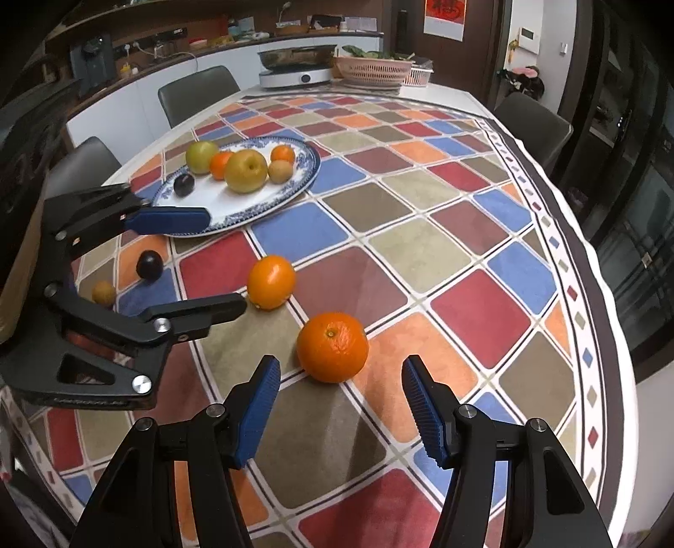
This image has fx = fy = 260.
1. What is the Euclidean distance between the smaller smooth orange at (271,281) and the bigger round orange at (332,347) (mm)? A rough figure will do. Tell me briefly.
Just about 61mm.
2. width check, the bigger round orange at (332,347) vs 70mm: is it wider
No
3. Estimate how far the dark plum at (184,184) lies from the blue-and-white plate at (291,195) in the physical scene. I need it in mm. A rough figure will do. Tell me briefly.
147mm
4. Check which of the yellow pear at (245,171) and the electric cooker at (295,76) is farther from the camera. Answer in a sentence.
That would be the electric cooker.
